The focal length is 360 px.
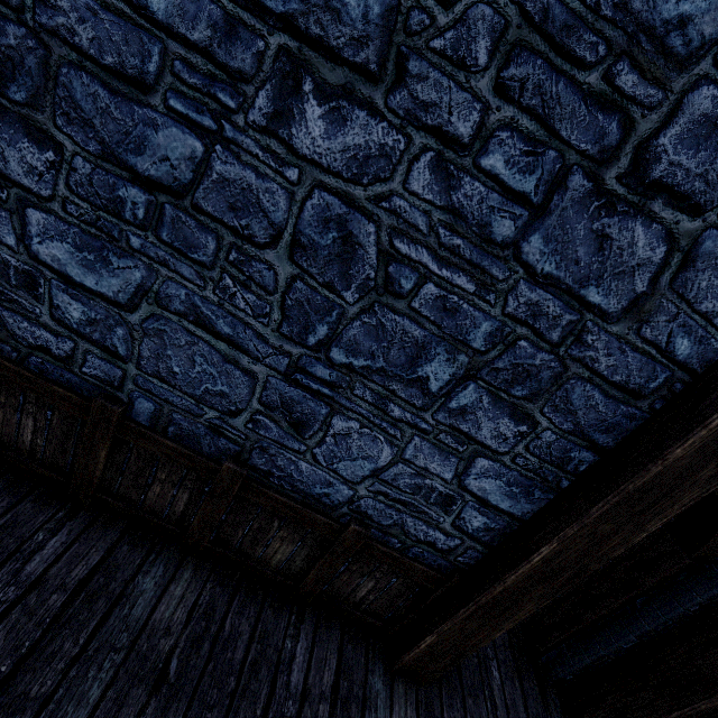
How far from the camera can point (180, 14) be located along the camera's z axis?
154 cm

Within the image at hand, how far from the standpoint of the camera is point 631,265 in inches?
69.7

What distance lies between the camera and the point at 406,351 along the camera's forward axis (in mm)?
2086

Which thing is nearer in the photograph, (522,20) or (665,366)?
(522,20)

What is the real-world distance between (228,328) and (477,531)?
7.35 feet

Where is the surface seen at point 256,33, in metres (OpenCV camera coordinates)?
(-0.44, -1.39, 1.54)

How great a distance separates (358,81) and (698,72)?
54.1 inches

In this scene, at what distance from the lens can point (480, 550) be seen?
2.71 metres

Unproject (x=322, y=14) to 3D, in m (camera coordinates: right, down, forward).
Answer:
(-0.15, -1.43, 1.49)

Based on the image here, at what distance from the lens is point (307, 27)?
4.96ft

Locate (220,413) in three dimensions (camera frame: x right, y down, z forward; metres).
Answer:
(-0.93, 0.37, 2.41)

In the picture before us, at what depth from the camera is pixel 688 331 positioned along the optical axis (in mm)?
1875

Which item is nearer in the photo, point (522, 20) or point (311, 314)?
point (522, 20)

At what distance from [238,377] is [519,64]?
2.11 m

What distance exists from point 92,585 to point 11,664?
19.8 inches

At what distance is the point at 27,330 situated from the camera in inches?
90.2

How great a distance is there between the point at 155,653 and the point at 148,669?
3.4 inches

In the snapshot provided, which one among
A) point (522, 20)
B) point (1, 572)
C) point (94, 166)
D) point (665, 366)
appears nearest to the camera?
point (522, 20)

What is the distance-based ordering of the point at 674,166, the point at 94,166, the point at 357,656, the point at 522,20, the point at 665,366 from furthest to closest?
the point at 357,656
the point at 665,366
the point at 94,166
the point at 674,166
the point at 522,20

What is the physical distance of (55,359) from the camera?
7.76 ft

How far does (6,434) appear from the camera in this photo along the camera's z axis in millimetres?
2689

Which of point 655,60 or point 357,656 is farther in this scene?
point 357,656

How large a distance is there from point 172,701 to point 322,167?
3280 millimetres
